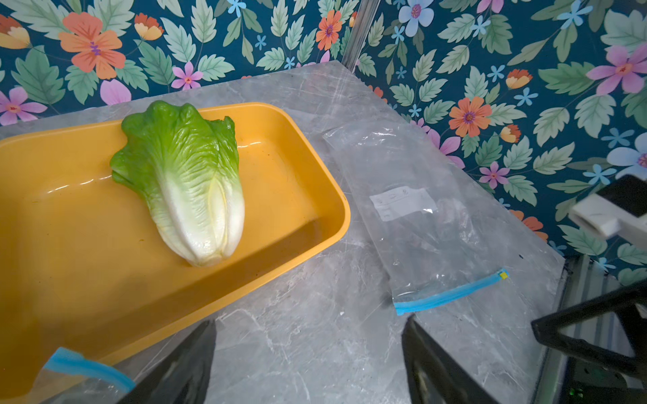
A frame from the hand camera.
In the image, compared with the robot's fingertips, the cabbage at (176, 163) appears higher.
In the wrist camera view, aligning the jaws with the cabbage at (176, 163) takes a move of 14.7 centimetres left and 1.4 centimetres up.
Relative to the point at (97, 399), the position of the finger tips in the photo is higher.
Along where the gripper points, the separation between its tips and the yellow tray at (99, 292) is 11.2 centimetres.
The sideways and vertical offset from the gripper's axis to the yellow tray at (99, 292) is 22.7 centimetres left and 10.0 centimetres down.
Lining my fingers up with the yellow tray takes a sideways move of 22.7 centimetres left.
